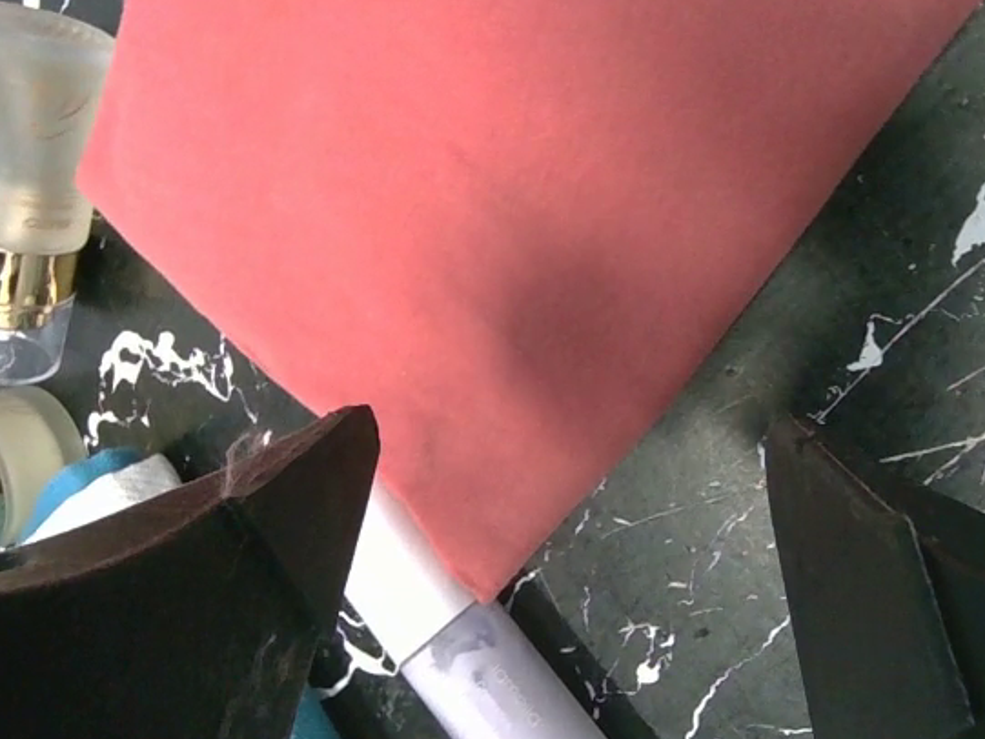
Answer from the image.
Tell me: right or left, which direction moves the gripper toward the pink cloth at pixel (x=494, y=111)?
left

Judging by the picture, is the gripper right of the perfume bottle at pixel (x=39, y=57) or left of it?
right

